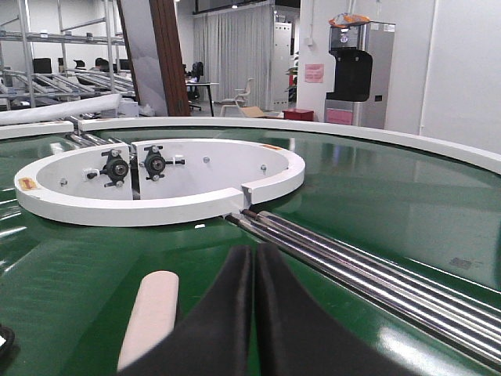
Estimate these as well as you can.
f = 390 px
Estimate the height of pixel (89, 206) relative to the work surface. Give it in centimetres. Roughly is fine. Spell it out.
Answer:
Four centimetres.
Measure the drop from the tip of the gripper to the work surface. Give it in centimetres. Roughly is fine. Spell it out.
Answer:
Twenty centimetres.
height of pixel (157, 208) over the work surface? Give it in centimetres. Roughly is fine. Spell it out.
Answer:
Four centimetres.
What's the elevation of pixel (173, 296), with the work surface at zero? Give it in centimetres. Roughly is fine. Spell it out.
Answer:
Six centimetres.
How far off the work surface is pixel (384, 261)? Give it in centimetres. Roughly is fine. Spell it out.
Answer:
Zero centimetres.
